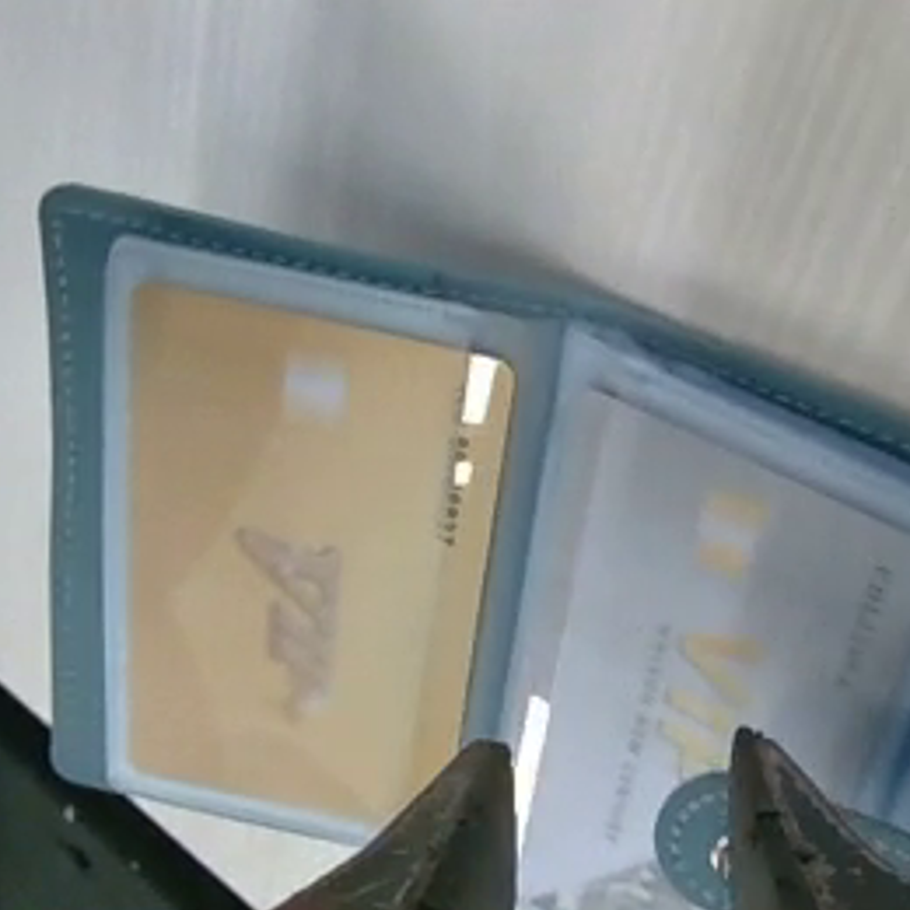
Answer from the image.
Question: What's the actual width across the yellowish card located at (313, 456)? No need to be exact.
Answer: 5cm

